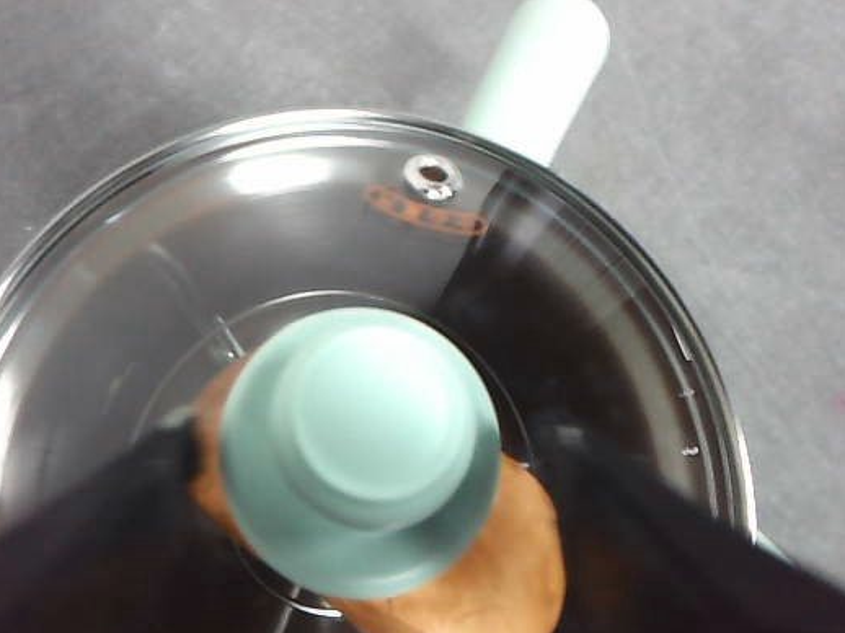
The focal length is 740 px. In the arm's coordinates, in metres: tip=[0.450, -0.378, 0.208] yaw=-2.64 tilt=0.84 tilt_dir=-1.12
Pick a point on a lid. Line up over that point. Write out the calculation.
Lid: at (323, 356)
Where the gripper would land: (375, 436)
Offset right in the image ~ -0.009 m
Offset up in the image ~ 0.007 m
Image right, in the arm's axes = (cos(yaw), sin(yaw)) = (cos(-2.64), sin(-2.64)) = (-0.877, -0.481)
Image up, in the arm's axes = (-sin(yaw), cos(yaw)) = (0.481, -0.877)
Move = offset right * image right + offset up * image up = -0.009 * (-0.877, -0.481) + 0.007 * (0.481, -0.877) = (0.011, -0.002) m
Goal = tip + move = (0.450, -0.378) + (0.011, -0.002) = (0.461, -0.380) m
Length of the move = sqrt(0.011**2 + (-0.002)**2) = 0.011 m
Lined up before moving (within 0.02 m)? 0.011 < 0.02, so yes
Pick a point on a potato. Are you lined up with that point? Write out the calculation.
Potato: at (490, 578)
Where the gripper would land: (375, 436)
Offset right in the image ~ 0.021 m
Offset up in the image ~ -0.020 m
Image right, in the arm's axes = (cos(yaw), sin(yaw)) = (cos(-2.64), sin(-2.64)) = (-0.877, -0.481)
Image up, in the arm's axes = (-sin(yaw), cos(yaw)) = (0.481, -0.877)
Move = offset right * image right + offset up * image up = 0.021 * (-0.877, -0.481) + (-0.020) * (0.481, -0.877) = (-0.028, 0.007) m
Goal = tip + move = (0.450, -0.378) + (-0.028, 0.007) = (0.422, -0.371) m
Length of the move = sqrt((-0.028)**2 + 0.007**2) = 0.029 m
Lined up (within 0.02 m)? 0.029 >= 0.02, so no
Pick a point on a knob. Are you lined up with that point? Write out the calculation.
Knob: at (358, 444)
Where the gripper would land: (375, 436)
Offset right in the image ~ -0.003 m
Offset up in the image ~ -0.005 m
Image right, in the arm's axes = (cos(yaw), sin(yaw)) = (cos(-2.64), sin(-2.64)) = (-0.877, -0.481)
Image up, in the arm's axes = (-sin(yaw), cos(yaw)) = (0.481, -0.877)
Move = offset right * image right + offset up * image up = -0.003 * (-0.877, -0.481) + (-0.005) * (0.481, -0.877) = (0.000, 0.006) m
Goal = tip + move = (0.450, -0.378) + (0.000, 0.006) = (0.450, -0.372) m
Length of the move = sqrt(0.000**2 + 0.006**2) = 0.006 m
Lined up (within 0.02 m)? 0.006 < 0.02, so yes
